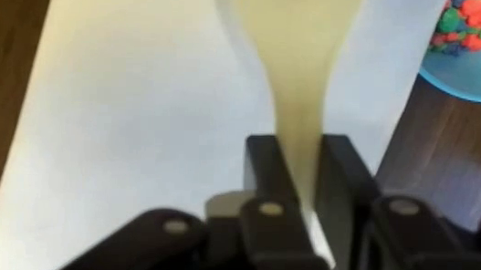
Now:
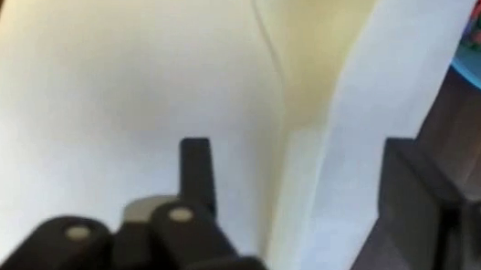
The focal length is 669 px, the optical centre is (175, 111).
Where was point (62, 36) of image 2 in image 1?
[88, 77]
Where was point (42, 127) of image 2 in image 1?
[73, 156]
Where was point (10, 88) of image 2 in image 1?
[45, 124]
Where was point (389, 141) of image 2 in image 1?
moved
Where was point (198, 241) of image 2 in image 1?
on the gripper
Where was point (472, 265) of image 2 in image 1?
on the gripper
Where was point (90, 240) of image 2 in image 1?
on the gripper
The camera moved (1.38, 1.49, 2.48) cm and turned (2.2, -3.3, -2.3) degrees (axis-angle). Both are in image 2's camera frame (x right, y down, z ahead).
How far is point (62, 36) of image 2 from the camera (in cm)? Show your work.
Match in image 1: (88, 77)
Lens distortion: small
With the camera's turn undone = (88, 77) rotated by (-2.2, 3.3, 2.3) degrees = (128, 100)
Shift in x = 128 − 62 = 66 px
Pixels from centre = 128 − 175 = -47 px
Depth = (focal length × move right − pixels from centre × move ahead) ÷ shift = (669 × 1.38 − (-47) × 2.48) ÷ 66 = (923.22 − (-116.56)) ÷ 66 = 1039.78 ÷ 66 = 15.8 cm
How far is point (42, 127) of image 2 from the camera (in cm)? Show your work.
Match in image 1: (73, 156)
Lens distortion: small
With the camera's turn undone = (73, 156) rotated by (-2.2, 3.3, 2.3) degrees = (110, 178)
Shift in x = 110 − 42 = 68 px
Pixels from centre = 110 − 175 = -65 px
Depth = (focal length × move right − pixels from centre × move ahead) ÷ shift = (669 × 1.38 − (-65) × 2.48) ÷ 68 = (923.22 − (-161.2)) ÷ 68 = 1084.42 ÷ 68 = 15.9 cm
